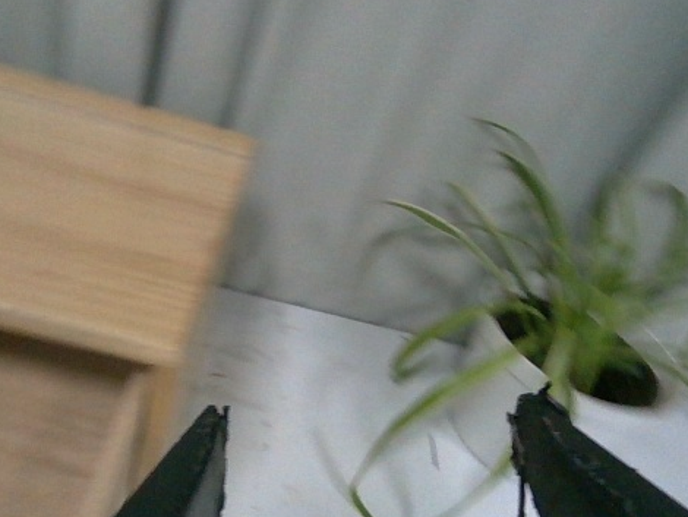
**Quick sanity check: the surface at (126, 281) more than 20 cm out from the camera?**
yes

**Quick sanity check: the surface at (341, 419) more than 20 cm out from the camera?**
yes

**Quick sanity check: the surface at (439, 459) more than 100 cm out from the camera?**
no

**Quick sanity check: the surface at (9, 161) more than 10 cm out from the camera?**
yes

**Quick sanity check: the surface at (242, 141) more than 20 cm out from the camera?**
yes

**Quick sanity check: the surface at (202, 79) more than 100 cm out from the camera?**
no

**Tell me the distance from the viewpoint to the surface at (359, 289). Answer in centimetres. Tell me briefly.**
It's 62.5 cm away.

